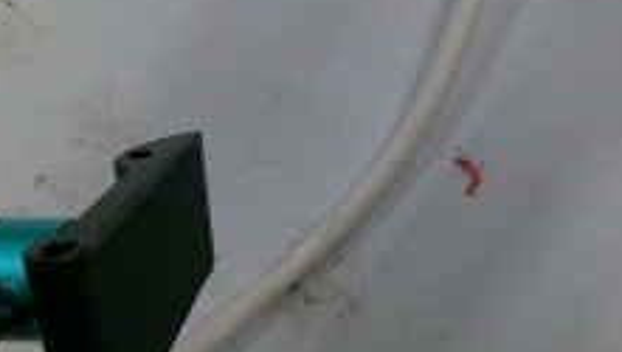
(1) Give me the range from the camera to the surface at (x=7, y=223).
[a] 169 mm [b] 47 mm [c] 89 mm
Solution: c
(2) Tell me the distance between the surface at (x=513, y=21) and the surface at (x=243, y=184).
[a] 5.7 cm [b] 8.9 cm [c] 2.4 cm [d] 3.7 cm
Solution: b
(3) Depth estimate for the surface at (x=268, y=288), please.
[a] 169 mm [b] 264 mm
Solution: a
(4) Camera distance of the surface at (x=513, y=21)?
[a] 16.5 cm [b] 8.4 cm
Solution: a
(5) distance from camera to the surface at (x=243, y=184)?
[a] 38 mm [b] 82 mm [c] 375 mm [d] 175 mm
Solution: d
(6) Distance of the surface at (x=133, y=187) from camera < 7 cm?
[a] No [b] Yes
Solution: a
